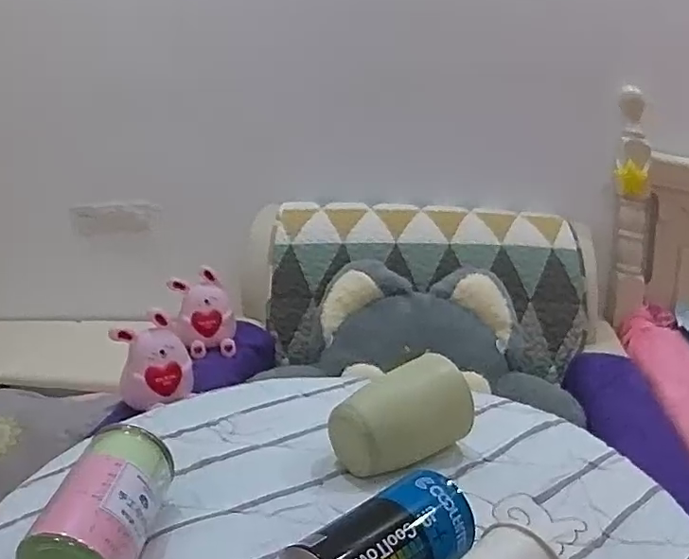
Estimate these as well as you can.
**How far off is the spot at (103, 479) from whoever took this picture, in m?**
0.320 m.

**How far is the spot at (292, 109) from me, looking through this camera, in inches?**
Its depth is about 52.7 in.

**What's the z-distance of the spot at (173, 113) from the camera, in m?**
It's 1.385 m away.

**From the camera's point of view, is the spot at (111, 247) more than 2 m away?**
No

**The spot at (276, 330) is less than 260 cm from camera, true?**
Yes

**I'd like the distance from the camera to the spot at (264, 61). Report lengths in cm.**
The spot at (264, 61) sits about 131.7 cm away.

